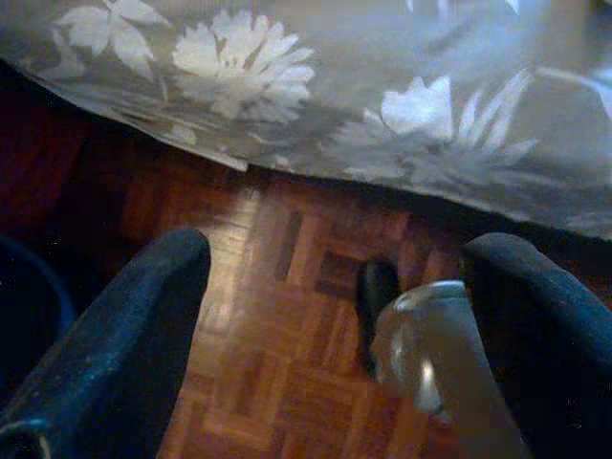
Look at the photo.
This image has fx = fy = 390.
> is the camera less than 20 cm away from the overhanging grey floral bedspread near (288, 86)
no
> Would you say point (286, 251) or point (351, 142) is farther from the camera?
It's point (286, 251).
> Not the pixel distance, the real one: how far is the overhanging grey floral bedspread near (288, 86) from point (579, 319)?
The distance is about 24.2 cm.
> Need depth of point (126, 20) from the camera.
It's roughly 26.4 cm from the lens.
